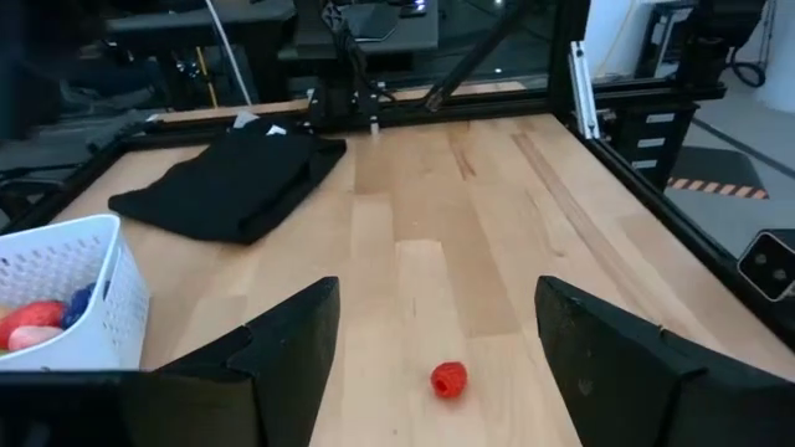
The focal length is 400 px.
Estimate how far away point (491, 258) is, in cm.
39.2
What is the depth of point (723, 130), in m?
2.45
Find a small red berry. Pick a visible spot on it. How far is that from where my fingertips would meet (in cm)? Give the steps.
Where the fingertips would meet: at (438, 297), depth ≈ 11.0 cm
Small red berry: at (449, 376), depth ≈ 27.1 cm
Forward = object depth − fingertip depth = 27.1 − 11.0 = 16.1 cm
Right of the fingertips ≈ 2.2 cm
Down from the fingertips ≈ 8.2 cm
Straight-line distance = √(forward² + right² + down²) = √(16.1² + 2.2² + 8.2²) = 18.2 cm
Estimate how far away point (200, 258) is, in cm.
42.0
